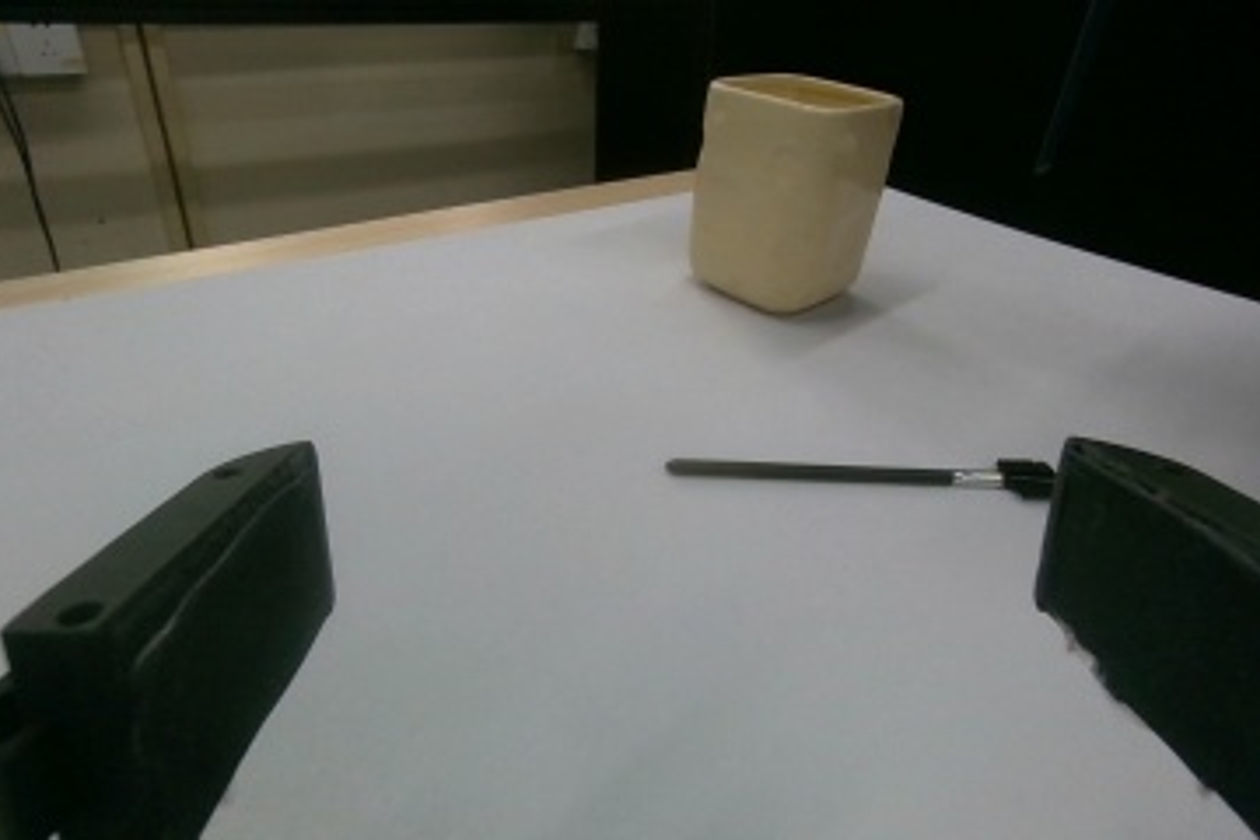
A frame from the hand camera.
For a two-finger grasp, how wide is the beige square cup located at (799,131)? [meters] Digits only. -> 0.098
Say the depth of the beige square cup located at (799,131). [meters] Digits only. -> 0.361
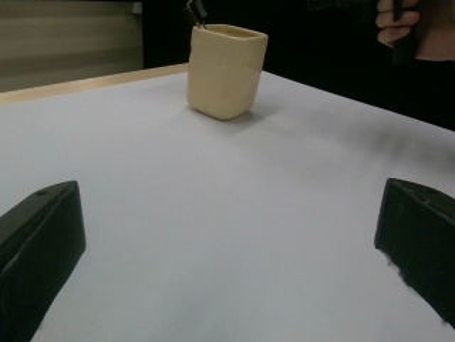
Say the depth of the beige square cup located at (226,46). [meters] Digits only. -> 0.371
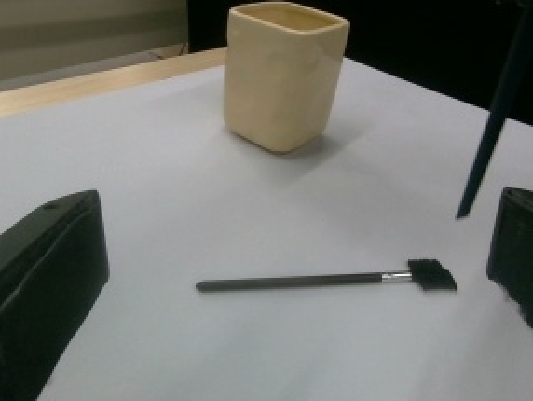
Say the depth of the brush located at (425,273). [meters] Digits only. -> 0.258
